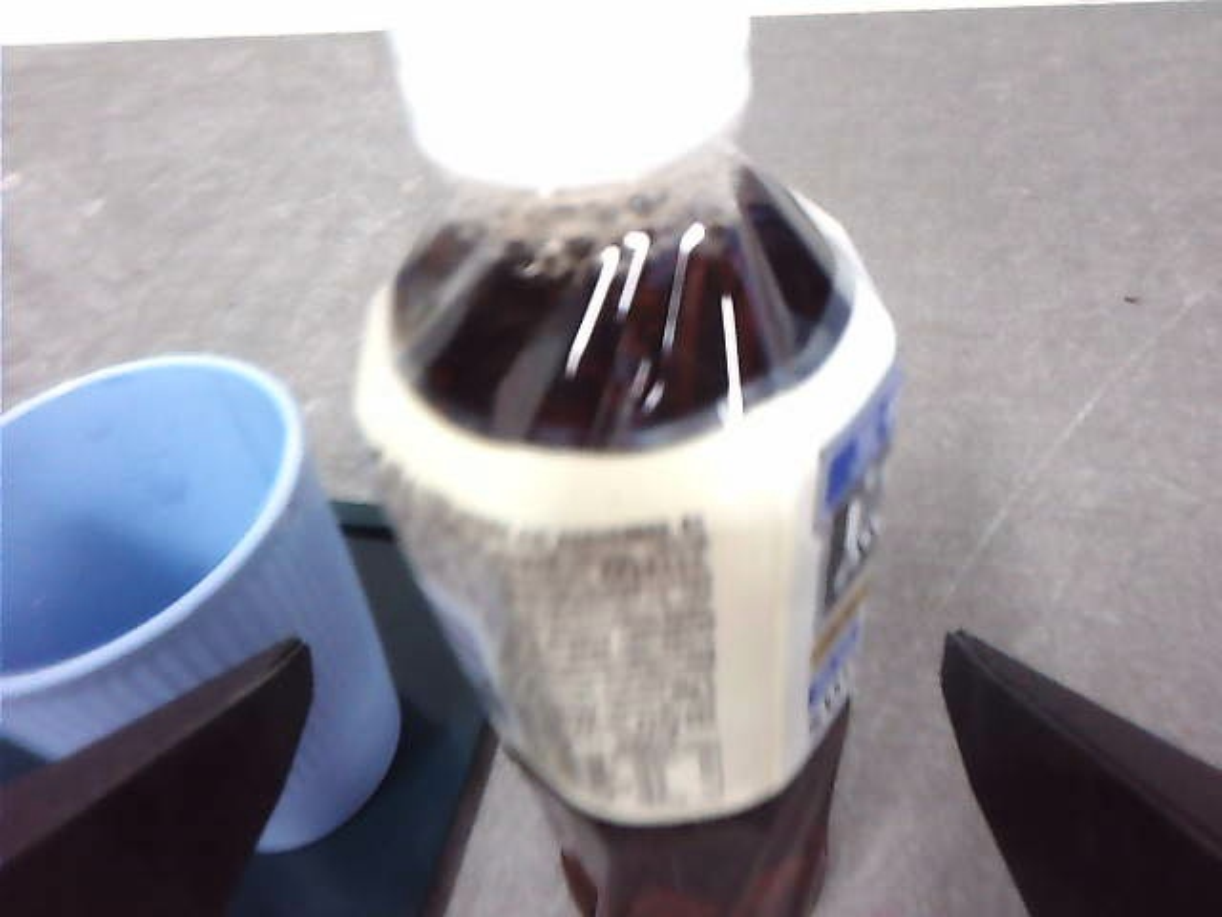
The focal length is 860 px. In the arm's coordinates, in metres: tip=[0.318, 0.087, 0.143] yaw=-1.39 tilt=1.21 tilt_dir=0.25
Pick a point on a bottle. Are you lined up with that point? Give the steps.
Bottle: pixel (625, 383)
Where the gripper would land if lowered vertically: (633, 662)
Gap right in the image: about 0.010 m
Gap up in the image: about -0.009 m, after correcting for the viewing angle (in raw pixels, the point is above the landing spot)
Image right, in the arm's axes = (cos(yaw), sin(yaw)) = (cos(-1.39), sin(-1.39)) = (0.180, -0.984)
Image up, in the arm's axes = (-sin(yaw), cos(yaw)) = (0.984, 0.180)
Move = gap right * image right + gap up * image up = 0.010 * (0.180, -0.984) + (-0.009) * (0.984, 0.180) = (-0.007, -0.011) m
New position = tip + move = (0.318, 0.087) + (-0.007, -0.011) = (0.311, 0.076) m
Length of the move = sqrt((-0.007)^2 + (-0.011)^2) = 0.013 m
Lined up (within 0.02 m)? 0.013 < 0.02, so yes
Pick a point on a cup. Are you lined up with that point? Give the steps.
Cup: pixel (172, 543)
Where the gripper would land if lowered vertically: (633, 662)
Gap right in the image: about -0.124 m
Gap up in the image: about 0.076 m
Image right, in the arm's axes = (cos(yaw), sin(yaw)) = (cos(-1.39), sin(-1.39)) = (0.180, -0.984)
Image up, in the arm's axes = (-sin(yaw), cos(yaw)) = (0.984, 0.180)
Move = gap right * image right + gap up * image up = -0.124 * (0.180, -0.984) + 0.076 * (0.984, 0.180) = (0.052, 0.136) m
New position = tip + move = (0.318, 0.087) + (0.052, 0.136) = (0.370, 0.223) m
Length of the move = sqrt(0.052^2 + 0.136^2) = 0.146 m
Lined up (within 0.02 m)? 0.146 >= 0.02, so no
